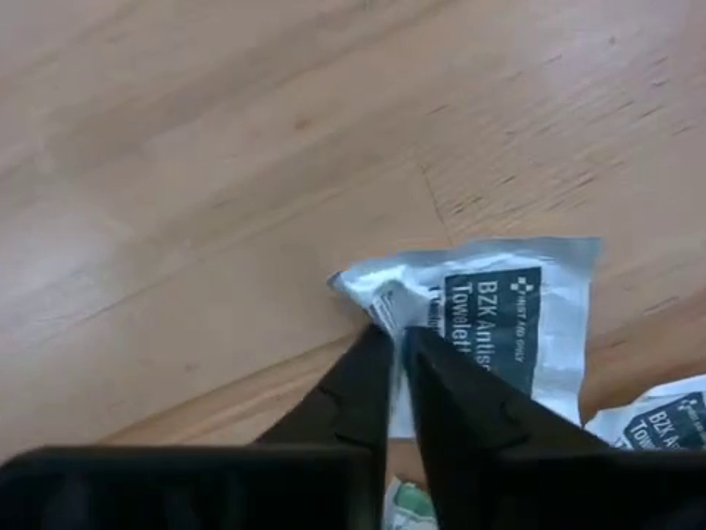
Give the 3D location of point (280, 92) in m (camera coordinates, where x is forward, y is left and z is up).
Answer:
(0.081, 0.012, 0.029)

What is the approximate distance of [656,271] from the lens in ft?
0.301

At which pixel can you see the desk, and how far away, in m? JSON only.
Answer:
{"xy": [144, 192], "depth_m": 0.088}

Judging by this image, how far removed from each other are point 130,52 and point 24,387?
0.080 m

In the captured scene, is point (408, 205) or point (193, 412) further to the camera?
point (193, 412)

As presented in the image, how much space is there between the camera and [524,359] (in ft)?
0.324

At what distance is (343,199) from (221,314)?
3.5 centimetres

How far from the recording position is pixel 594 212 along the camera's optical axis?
8.7 cm

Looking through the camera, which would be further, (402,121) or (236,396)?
(236,396)

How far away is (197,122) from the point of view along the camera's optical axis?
8.3 centimetres

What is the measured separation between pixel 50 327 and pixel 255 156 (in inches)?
2.35

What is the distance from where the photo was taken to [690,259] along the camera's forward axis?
0.090 metres

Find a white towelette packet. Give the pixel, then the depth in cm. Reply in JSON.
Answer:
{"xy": [512, 331], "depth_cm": 9.7}

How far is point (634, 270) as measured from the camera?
0.092 meters

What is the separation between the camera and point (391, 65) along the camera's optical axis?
0.257 ft

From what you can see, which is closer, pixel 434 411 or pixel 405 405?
pixel 434 411

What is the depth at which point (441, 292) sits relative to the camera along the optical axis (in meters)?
0.095

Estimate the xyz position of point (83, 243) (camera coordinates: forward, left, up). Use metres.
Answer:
(0.093, 0.053, 0.004)

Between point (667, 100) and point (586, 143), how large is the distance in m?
0.014
